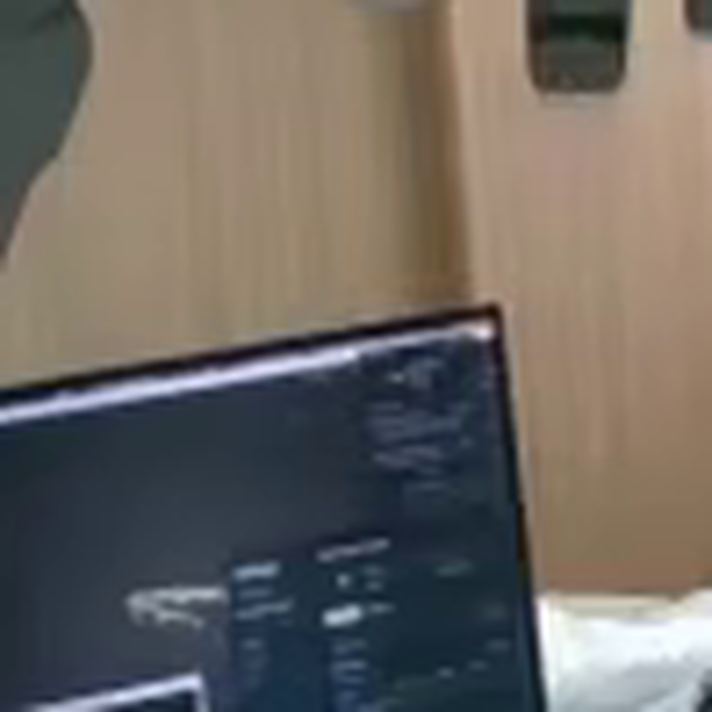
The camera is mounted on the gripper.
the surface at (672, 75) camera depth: 256.4 cm
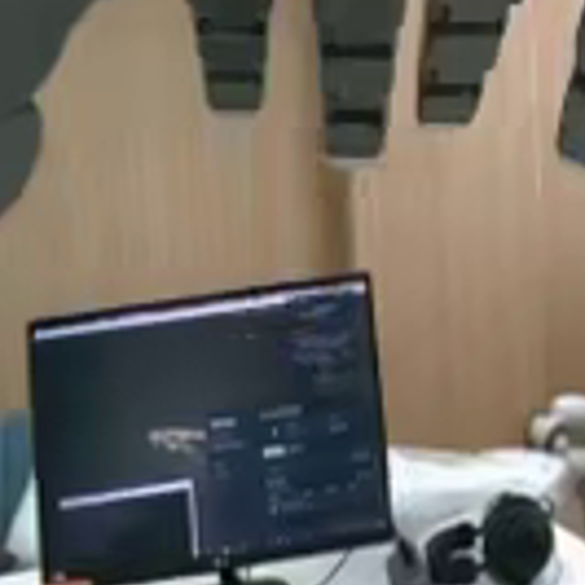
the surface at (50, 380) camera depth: 94.6 cm
